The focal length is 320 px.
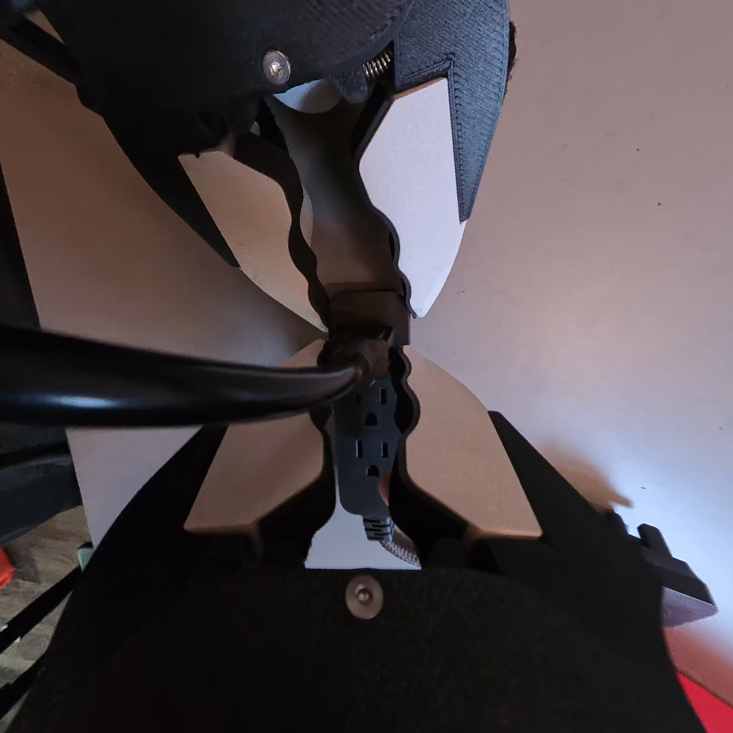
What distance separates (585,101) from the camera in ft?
0.448

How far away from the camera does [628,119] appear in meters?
0.136

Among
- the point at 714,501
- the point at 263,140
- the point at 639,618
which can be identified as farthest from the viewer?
the point at 714,501

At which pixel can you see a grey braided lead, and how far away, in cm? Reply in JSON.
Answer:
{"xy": [401, 548], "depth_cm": 19.6}

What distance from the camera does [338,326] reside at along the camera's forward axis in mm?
149

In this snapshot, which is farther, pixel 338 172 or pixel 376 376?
pixel 338 172

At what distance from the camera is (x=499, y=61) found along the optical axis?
0.242ft

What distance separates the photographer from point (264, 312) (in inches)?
7.11

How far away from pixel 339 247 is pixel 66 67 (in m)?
0.135

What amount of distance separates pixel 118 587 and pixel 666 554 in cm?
21.2

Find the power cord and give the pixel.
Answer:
(148, 390)

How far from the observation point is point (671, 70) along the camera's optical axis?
5.11 inches

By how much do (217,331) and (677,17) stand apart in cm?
24.3

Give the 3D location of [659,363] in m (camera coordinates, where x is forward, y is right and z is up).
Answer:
(0.157, 0.142, 0.002)

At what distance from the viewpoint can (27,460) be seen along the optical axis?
213 millimetres

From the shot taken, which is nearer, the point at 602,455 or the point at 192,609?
the point at 192,609

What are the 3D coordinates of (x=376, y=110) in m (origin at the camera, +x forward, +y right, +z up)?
(0.083, 0.002, 0.066)

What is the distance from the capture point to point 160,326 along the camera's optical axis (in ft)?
0.631

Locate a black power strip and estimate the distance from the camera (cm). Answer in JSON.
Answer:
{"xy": [366, 452], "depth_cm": 16.4}

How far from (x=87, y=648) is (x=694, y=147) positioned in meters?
0.237
